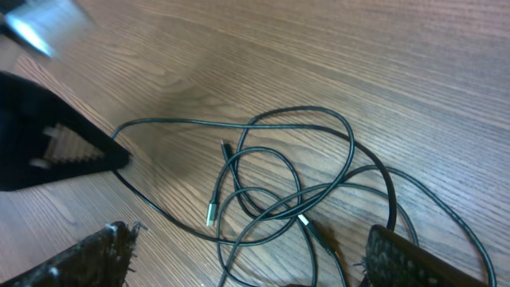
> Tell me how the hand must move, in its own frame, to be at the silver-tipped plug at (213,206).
5.0cm to the left / 13.3cm down / 18.3cm forward
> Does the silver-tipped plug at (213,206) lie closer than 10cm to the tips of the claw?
no
